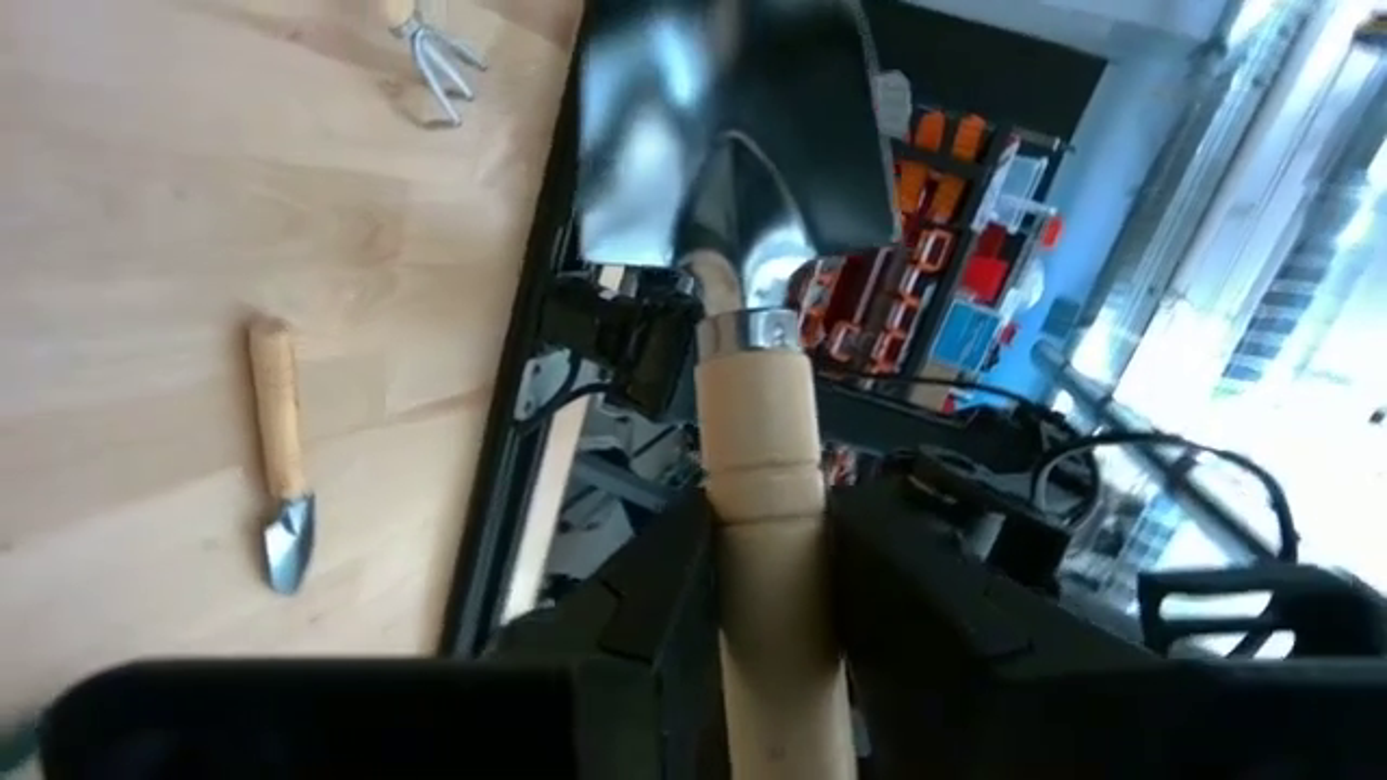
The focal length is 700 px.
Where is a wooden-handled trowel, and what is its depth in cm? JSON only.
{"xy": [271, 336], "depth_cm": 30.9}
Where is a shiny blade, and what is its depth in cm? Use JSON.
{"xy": [291, 527], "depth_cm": 36.4}
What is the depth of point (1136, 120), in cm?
403.5
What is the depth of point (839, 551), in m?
0.094
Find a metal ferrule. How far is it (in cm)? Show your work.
Pixel: (740, 332)
Edges: (699, 337), (796, 328)
Size in pixels = sqrt((796 - 699)**2 + (337 - 328)**2) = 97 px
True size ~ 1.4 cm
Distance = focal length * true size / size in pixels = 700 * 1.4 / 97 = 10.1 cm
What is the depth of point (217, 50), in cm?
24.9
